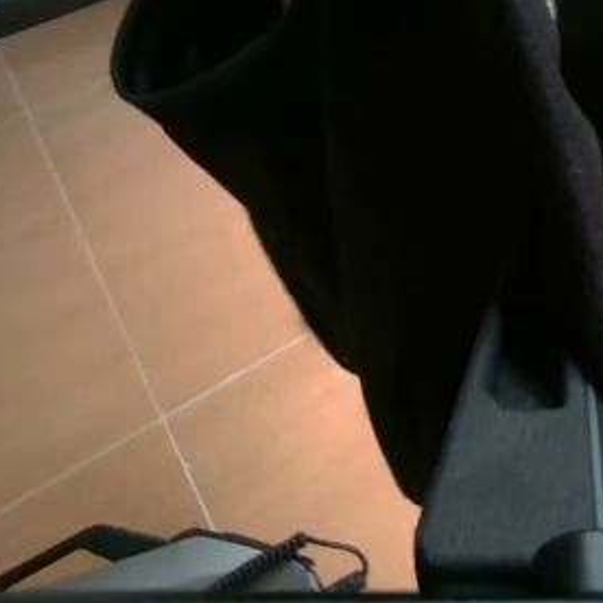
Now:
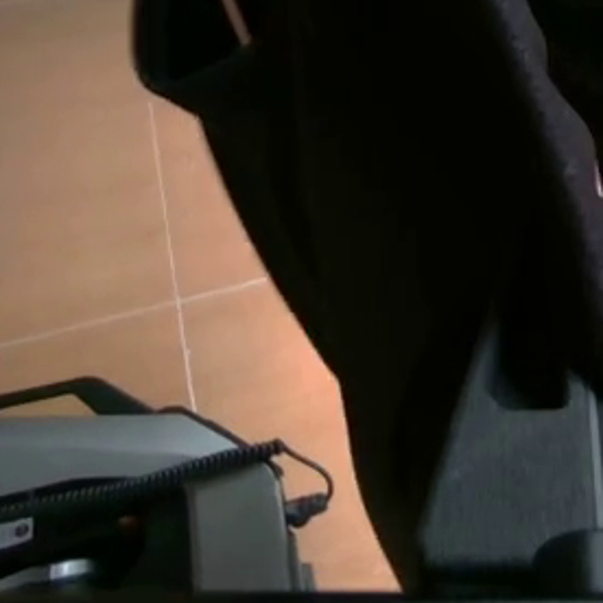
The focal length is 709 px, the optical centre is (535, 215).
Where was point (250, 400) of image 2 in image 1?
[259, 497]
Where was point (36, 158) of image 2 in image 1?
out of view
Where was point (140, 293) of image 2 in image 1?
[121, 421]
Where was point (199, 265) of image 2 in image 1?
[172, 374]
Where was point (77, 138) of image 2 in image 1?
[8, 283]
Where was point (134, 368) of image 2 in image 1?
[138, 497]
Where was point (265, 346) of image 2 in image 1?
[263, 434]
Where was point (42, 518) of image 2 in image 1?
out of view
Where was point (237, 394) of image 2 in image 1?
[249, 491]
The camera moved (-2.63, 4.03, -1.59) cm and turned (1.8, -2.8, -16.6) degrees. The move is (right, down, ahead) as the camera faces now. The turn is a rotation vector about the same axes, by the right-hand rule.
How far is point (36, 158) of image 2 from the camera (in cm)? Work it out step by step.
Same point in image 1: out of view, so can't triangulate
Depth by eye ≈ 132.1 cm
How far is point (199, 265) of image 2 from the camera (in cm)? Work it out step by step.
Same point in image 1: (172, 374)
Lens distortion: small
Corrected for the turn = (172, 374) rotated by (-1.8, 2.8, 16.6) degrees = (180, 289)
Disparity in y = 289 − 265 = 24 px
Pixels from centre = 289 − 215 = 74 px
Depth = (focal length × move down − pixels from centre × move ahead) / disparity = (709 × 4.03 − 74 × (-1.59)) / 24 = (2857.27 − (-117.66)) / 24 = 2974.93 / 24 = 124.0 cm
